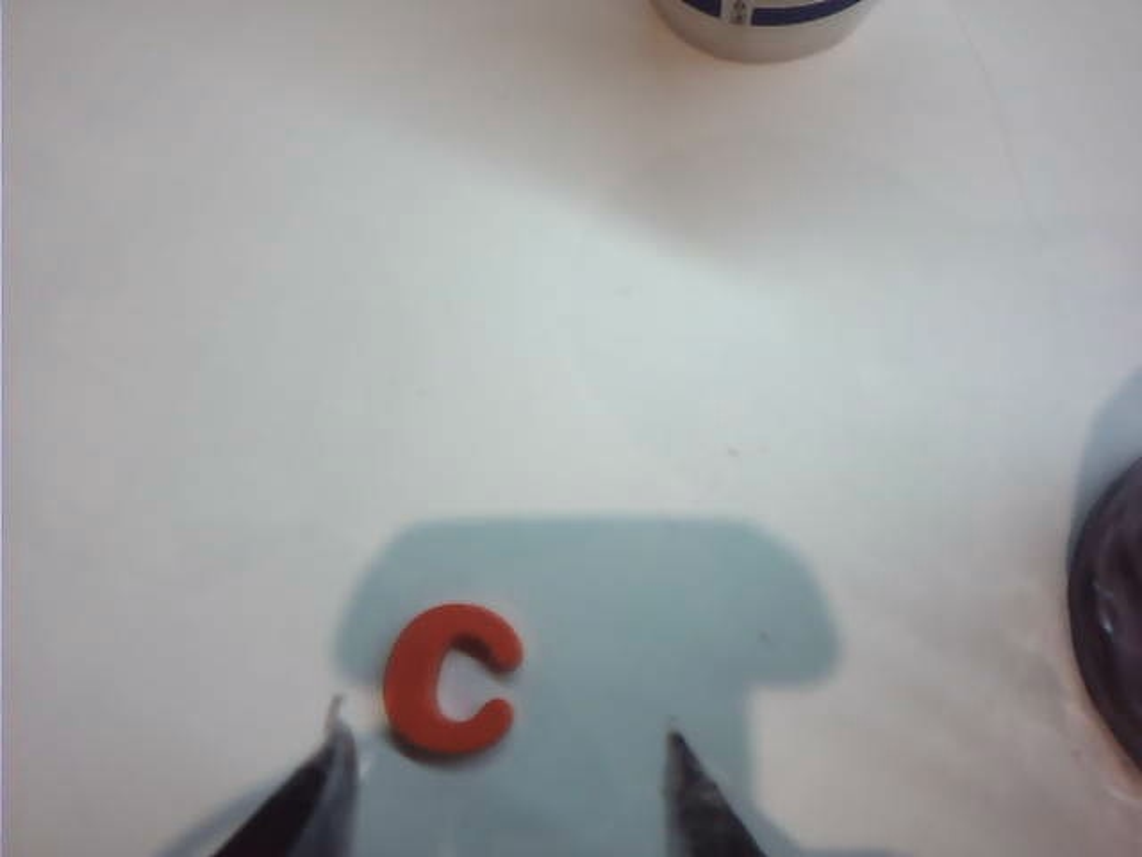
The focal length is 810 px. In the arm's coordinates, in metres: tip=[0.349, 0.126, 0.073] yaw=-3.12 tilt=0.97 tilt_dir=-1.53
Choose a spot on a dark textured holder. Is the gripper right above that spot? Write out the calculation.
Dark textured holder: at (1116, 616)
Spot straight below the gripper: (534, 754)
Gap right in the picture ≈ 0.089 m
Gap up in the picture ≈ 0.021 m
Picture right, in the arm's axes = (cos(yaw), sin(yaw)) = (cos(-3.12), sin(-3.12)) = (-1.000, -0.022)
Picture up, in the arm's axes = (-sin(yaw), cos(yaw)) = (0.022, -1.000)
Move = gap right · picture right + gap up · picture up = 0.089 · (-1.000, -0.022) + 0.021 · (0.022, -1.000) = (-0.089, -0.023) m
New position = tip + move = (0.349, 0.126) + (-0.089, -0.023) = (0.260, 0.103) m
Length of the move = √((-0.089)² + (-0.023)²) = 0.092 m
Lined up (within 0.02 m)? 0.092 ≥ 0.02, so no
